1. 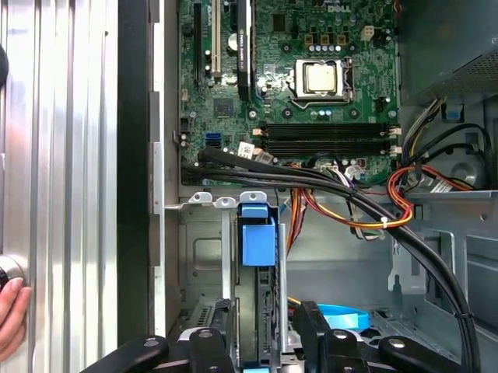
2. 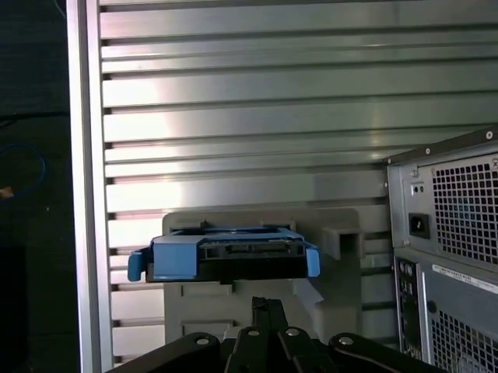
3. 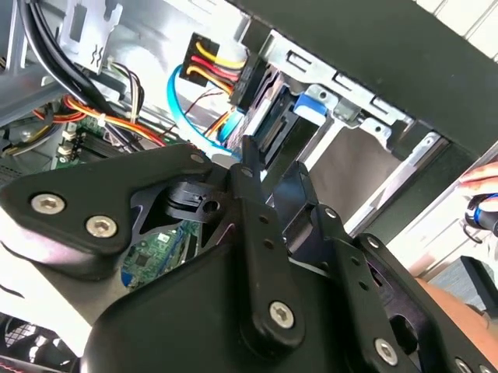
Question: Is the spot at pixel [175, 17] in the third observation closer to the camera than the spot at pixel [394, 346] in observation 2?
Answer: yes

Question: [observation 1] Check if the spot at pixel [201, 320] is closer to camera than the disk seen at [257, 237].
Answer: no

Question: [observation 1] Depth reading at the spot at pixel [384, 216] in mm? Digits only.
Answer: 262

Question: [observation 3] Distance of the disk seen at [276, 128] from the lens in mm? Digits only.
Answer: 171

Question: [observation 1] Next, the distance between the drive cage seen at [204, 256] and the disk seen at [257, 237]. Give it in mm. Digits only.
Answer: 167

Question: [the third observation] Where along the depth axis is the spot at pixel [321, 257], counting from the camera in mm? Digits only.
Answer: 104

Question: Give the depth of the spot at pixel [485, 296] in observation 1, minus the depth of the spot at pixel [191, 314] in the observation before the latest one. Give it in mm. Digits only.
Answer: -58

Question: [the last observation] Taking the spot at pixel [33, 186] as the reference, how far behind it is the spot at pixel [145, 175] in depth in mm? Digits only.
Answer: 22

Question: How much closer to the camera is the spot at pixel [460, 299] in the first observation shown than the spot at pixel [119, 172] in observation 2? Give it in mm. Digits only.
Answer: 124

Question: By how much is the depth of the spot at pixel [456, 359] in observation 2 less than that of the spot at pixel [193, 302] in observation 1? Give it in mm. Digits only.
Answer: 98

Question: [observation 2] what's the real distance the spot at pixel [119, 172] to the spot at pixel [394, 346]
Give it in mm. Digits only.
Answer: 368

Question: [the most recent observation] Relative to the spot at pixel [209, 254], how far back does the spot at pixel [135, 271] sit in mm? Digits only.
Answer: 347

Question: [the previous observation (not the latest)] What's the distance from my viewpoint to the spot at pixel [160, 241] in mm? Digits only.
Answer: 192

